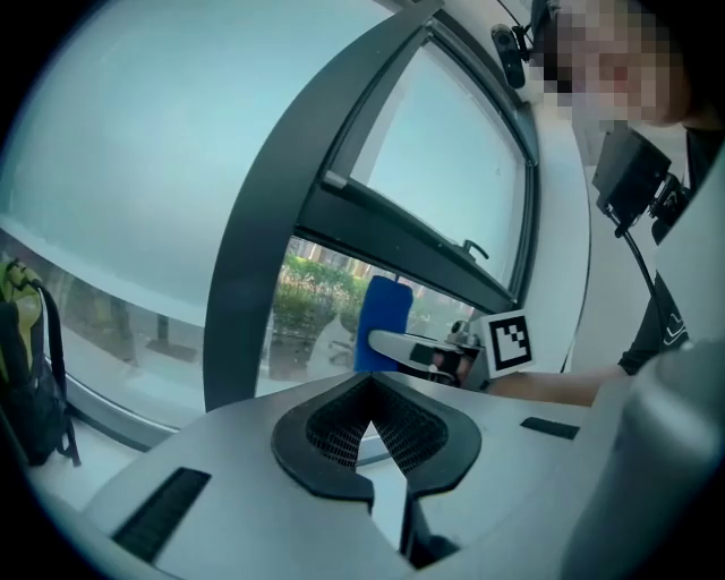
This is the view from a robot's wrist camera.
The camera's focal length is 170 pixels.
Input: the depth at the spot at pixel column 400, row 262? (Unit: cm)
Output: 32.8
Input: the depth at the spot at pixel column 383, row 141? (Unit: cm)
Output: 30.8
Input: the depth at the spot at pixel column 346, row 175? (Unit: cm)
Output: 22.3
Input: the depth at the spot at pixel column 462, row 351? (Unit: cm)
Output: 16.5
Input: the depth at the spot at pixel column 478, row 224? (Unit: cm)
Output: 48.8
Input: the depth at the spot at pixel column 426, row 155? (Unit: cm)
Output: 35.8
